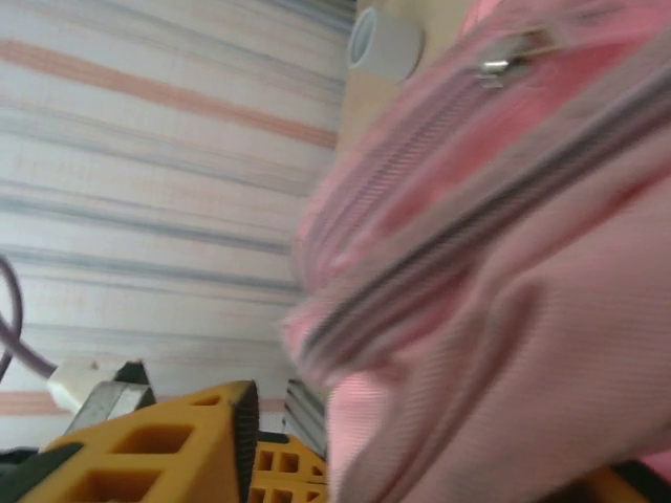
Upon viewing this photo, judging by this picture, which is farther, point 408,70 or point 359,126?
point 359,126

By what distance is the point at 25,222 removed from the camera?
62.4 centimetres

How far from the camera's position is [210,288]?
0.732m

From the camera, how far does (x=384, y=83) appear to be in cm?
60.7

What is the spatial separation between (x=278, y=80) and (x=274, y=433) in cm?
68.5

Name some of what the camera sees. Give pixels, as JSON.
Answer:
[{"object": "blurred pink bag fabric", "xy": [503, 315]}]

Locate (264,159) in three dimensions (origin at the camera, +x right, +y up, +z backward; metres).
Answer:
(-0.126, 0.165, -0.762)

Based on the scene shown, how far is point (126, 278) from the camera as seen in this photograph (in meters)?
0.681

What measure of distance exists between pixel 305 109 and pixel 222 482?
0.782m

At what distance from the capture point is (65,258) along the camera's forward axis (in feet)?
2.122

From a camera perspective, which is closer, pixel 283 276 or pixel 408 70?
pixel 408 70

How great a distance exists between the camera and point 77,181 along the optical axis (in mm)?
648

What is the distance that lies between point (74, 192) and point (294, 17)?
0.493m

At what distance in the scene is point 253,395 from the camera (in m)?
0.090

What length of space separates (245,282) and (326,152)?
29.4 centimetres

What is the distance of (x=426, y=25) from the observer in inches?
20.53

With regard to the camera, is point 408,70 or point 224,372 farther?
point 224,372

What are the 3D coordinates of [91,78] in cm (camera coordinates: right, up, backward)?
(-38.2, 27.1, -64.8)
